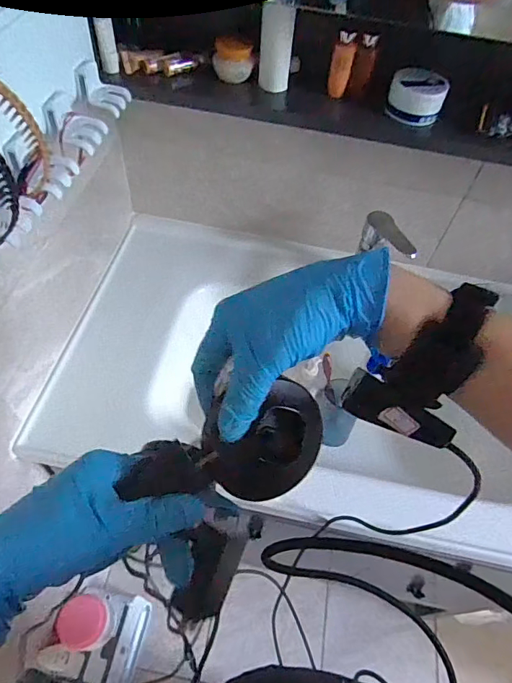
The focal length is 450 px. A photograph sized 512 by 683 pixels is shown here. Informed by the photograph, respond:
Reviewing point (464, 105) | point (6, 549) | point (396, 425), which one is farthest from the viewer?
point (464, 105)

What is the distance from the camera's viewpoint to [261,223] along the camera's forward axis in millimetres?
871

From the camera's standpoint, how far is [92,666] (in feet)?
3.161

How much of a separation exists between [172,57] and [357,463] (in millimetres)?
642

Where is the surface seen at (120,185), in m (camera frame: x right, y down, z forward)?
(-0.255, -0.293, 0.841)

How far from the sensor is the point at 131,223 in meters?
0.898

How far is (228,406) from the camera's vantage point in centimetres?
26.8

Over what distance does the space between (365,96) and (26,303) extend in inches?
20.66

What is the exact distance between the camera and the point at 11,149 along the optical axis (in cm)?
38.9

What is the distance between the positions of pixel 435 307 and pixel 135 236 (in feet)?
2.414

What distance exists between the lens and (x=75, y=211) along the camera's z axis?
2.272ft

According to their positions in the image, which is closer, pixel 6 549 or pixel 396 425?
pixel 6 549

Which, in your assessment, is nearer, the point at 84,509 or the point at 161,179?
the point at 84,509

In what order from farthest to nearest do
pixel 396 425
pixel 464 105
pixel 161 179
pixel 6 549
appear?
pixel 161 179 → pixel 464 105 → pixel 396 425 → pixel 6 549

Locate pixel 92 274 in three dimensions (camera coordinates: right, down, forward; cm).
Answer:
(-28.8, -11.7, 79.0)

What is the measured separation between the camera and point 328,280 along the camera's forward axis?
0.854ft

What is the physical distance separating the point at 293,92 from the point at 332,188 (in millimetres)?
198

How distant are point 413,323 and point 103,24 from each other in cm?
55.4

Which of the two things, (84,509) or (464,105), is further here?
(464,105)

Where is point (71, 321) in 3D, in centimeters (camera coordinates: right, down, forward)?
(-30.6, -3.3, 74.5)

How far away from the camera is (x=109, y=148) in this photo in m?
0.771

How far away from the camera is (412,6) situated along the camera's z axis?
2.376ft

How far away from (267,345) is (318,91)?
0.485 meters
